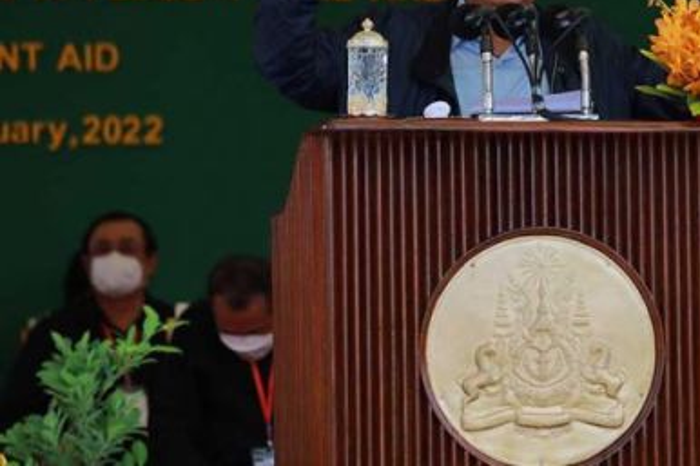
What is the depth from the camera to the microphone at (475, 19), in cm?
755.8
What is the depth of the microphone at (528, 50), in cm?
741.1
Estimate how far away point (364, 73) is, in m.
7.021
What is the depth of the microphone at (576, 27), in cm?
755.0
